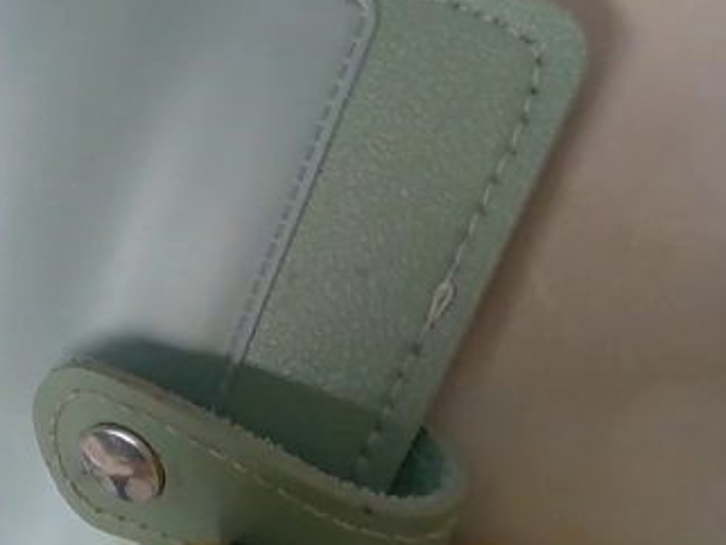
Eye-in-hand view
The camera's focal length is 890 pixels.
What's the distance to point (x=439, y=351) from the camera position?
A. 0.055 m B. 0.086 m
B
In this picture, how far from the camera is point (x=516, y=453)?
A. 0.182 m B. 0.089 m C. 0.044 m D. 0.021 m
B
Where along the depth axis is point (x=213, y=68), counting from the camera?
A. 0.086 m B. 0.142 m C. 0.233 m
A
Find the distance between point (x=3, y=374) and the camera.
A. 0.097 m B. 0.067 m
A
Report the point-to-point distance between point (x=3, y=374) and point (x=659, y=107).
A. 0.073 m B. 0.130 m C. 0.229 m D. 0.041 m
A
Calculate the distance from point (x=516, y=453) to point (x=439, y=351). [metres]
0.013 m
